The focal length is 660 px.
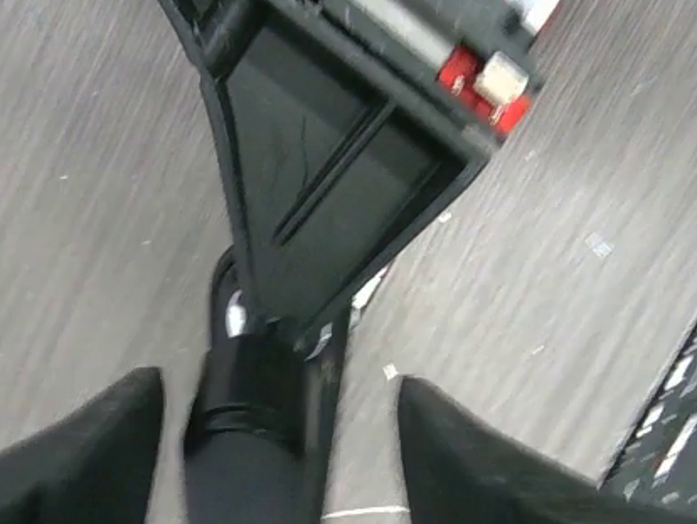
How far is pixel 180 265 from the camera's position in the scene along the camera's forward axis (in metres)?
0.321

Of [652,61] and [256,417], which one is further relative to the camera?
[652,61]

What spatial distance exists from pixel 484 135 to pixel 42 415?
0.896 feet

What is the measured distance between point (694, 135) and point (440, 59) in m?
0.240

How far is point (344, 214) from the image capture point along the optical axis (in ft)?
0.538

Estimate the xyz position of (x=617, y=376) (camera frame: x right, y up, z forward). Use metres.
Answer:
(0.128, -0.055, 0.326)

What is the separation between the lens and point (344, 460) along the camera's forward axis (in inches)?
12.64

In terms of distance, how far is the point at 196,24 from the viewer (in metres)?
0.142

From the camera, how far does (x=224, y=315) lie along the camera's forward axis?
18.3 cm

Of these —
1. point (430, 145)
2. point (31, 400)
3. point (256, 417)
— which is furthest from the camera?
point (31, 400)

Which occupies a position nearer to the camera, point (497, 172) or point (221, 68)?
point (221, 68)

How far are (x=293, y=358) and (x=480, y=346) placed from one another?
0.622 feet

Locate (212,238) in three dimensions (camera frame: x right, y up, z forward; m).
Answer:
(-0.067, 0.011, 0.322)

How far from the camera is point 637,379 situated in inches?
12.85

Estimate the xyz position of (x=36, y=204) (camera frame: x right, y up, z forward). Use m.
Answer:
(-0.156, 0.029, 0.320)

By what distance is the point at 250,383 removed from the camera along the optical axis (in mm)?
136

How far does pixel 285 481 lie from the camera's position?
134 mm

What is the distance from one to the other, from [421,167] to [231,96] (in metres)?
0.047

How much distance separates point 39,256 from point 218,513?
0.227 metres

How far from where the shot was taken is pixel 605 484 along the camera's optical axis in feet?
1.065

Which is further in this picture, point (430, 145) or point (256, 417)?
point (430, 145)

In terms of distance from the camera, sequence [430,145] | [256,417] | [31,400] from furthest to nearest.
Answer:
[31,400] > [430,145] > [256,417]

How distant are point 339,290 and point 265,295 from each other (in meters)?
0.019
